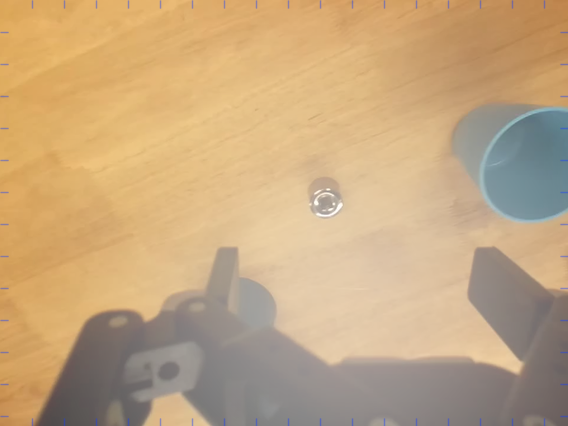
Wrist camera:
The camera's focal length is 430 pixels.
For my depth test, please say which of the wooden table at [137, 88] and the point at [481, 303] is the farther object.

wooden table at [137, 88]

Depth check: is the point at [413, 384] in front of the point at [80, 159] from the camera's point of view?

yes

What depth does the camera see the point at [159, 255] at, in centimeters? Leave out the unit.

40.7

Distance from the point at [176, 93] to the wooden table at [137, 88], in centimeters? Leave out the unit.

3.2

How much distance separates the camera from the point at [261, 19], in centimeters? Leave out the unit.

32.6

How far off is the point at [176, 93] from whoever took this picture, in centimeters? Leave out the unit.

34.9

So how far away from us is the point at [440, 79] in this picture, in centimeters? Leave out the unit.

33.8

